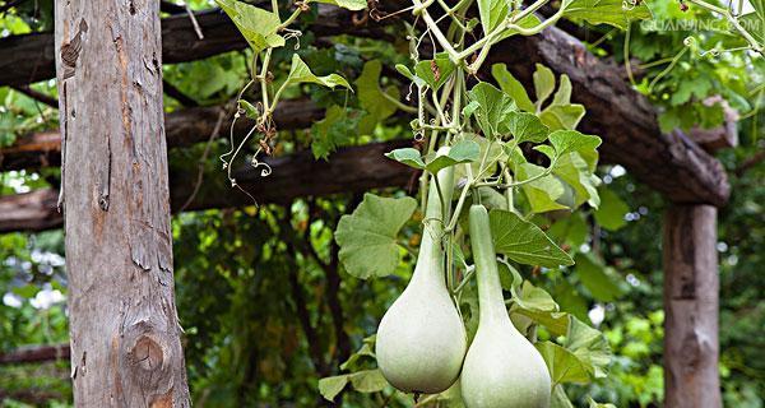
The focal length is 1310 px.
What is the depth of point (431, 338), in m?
1.580
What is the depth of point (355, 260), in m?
1.993
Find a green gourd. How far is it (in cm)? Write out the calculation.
Pixel: (423, 314)
Edge pixels: (416, 390), (441, 151)
Apparent size = sqrt((441 - 416)^2 + (390 - 151)^2) = 240 px
Actual size ≈ 29.4 cm
Distance = focal length * actual size / apparent size = 1310 * 29.4 / 240 = 160.5 cm
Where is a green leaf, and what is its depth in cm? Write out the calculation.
Pixel: (372, 235)
Edge pixels: (351, 274), (393, 199)
Apparent size = sqrt((393 - 351)^2 + (274 - 199)^2) = 86 px
Actual size ≈ 13.1 cm
Distance = focal length * actual size / apparent size = 1310 * 13.1 / 86 = 199.5 cm
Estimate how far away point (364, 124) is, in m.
2.495
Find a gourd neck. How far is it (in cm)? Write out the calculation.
Pixel: (435, 230)
Edge pixels: (426, 281), (446, 167)
Apparent size = sqrt((446 - 426)^2 + (281 - 167)^2) = 116 px
Actual size ≈ 14.9 cm
Distance = focal length * actual size / apparent size = 1310 * 14.9 / 116 = 168.3 cm
